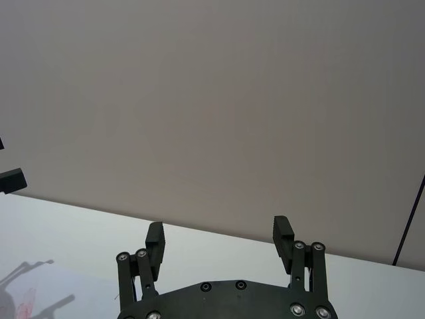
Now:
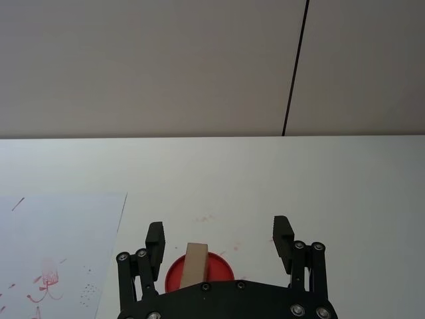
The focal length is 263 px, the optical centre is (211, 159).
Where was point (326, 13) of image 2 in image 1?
out of view
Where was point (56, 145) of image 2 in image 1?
hidden
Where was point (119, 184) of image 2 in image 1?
hidden
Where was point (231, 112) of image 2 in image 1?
[333, 230]
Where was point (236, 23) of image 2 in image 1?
[353, 149]
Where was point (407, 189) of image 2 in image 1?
out of view
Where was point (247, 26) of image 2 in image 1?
[365, 153]
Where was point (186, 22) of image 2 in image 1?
[301, 144]
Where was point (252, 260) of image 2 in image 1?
out of view
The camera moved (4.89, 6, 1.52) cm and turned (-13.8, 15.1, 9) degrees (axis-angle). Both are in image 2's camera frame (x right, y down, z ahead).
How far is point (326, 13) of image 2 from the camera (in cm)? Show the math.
Same point in image 1: out of view, so can't triangulate
Depth by eye: about 33.8 cm
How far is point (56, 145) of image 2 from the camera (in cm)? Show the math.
Same point in image 1: hidden, so can't triangulate
Depth by eye: about 42.2 cm
